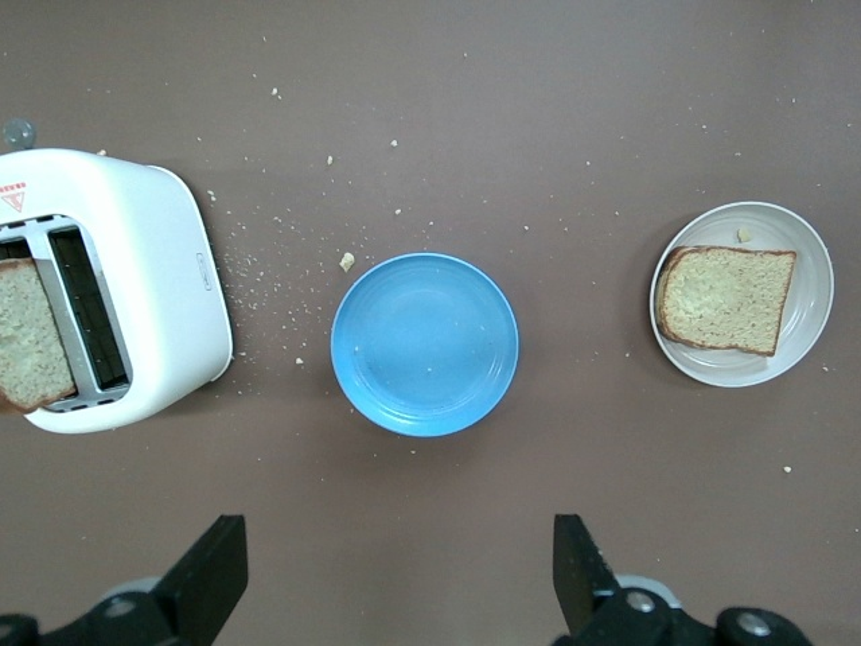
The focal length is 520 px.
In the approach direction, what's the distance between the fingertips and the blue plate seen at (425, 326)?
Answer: 40.3cm
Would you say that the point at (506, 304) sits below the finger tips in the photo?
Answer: No
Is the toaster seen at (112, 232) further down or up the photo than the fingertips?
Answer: Up
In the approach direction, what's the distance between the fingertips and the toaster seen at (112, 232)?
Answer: 23.8cm
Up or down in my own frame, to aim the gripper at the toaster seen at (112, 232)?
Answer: Up
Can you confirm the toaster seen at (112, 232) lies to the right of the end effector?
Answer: No
